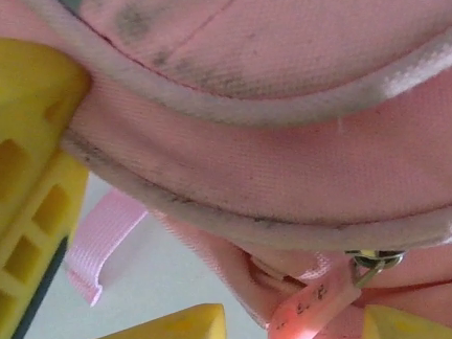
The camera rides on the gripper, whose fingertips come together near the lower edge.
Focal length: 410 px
Operator: Say whether the pink fabric at x=117, y=212 is less than 0.22 m from the pincer tips.
(A) No (B) Yes
Robot: B
